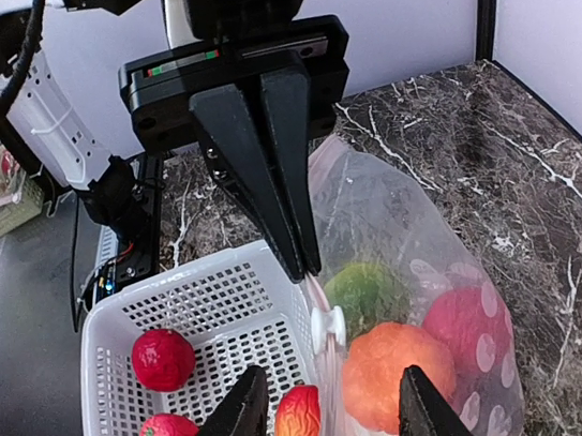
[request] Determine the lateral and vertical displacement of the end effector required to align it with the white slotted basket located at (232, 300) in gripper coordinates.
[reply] left 11.4 cm and down 18.4 cm
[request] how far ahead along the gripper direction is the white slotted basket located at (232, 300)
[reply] 23.8 cm
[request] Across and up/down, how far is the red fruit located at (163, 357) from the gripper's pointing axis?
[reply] left 17.7 cm and down 20.5 cm
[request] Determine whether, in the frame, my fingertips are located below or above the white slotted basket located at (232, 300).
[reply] below
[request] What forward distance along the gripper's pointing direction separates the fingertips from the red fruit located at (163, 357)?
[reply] 16.3 cm
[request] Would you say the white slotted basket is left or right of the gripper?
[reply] left
